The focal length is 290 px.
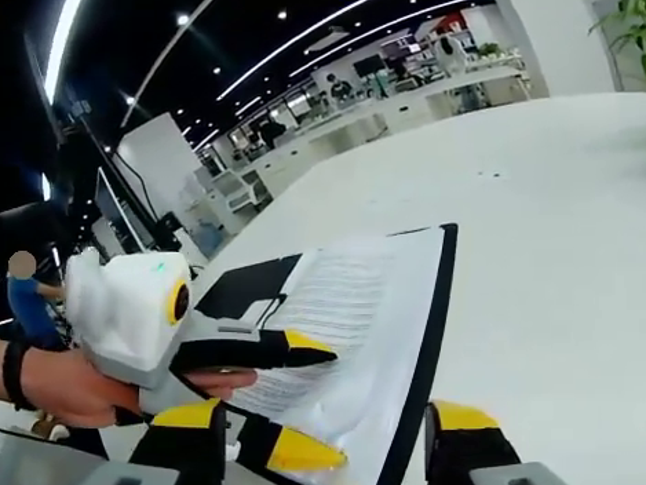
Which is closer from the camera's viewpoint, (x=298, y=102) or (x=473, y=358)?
(x=473, y=358)

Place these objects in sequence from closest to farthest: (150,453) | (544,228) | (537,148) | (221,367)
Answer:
1. (150,453)
2. (221,367)
3. (544,228)
4. (537,148)

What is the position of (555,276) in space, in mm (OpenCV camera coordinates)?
(200, 21, 191)

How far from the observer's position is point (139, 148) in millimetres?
3890

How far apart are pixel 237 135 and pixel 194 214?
2025mm

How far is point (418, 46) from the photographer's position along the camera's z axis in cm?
395.8

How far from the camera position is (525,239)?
24.8cm

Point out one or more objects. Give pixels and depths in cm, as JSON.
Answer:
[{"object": "page", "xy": [358, 317], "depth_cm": 27.0}]

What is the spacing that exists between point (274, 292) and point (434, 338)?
26.1cm

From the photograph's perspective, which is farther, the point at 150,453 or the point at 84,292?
the point at 84,292

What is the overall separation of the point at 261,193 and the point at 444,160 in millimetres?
3070

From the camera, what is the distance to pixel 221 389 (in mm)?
209

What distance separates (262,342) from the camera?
216mm

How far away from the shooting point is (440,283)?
26.2cm

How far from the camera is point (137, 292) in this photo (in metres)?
0.128

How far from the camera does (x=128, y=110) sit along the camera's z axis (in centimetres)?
340.2

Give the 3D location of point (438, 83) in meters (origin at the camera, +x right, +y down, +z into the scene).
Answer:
(1.159, -1.659, 2.496)
